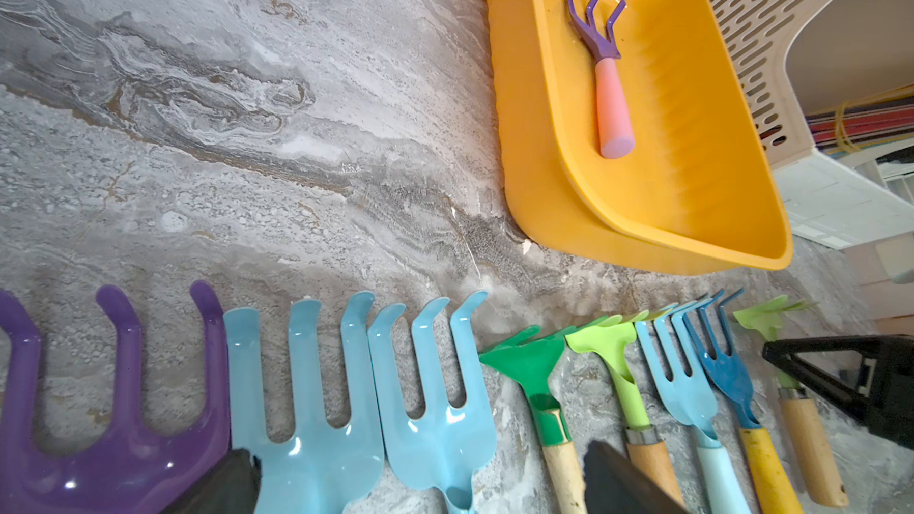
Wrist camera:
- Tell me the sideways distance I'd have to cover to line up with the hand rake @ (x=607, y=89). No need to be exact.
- Best guess: 17 centimetres to the right.
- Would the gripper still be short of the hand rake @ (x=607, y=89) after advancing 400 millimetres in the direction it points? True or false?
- false
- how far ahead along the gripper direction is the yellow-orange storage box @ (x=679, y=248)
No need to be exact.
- Roughly 13 centimetres.
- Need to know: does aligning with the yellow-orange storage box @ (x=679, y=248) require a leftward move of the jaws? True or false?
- false
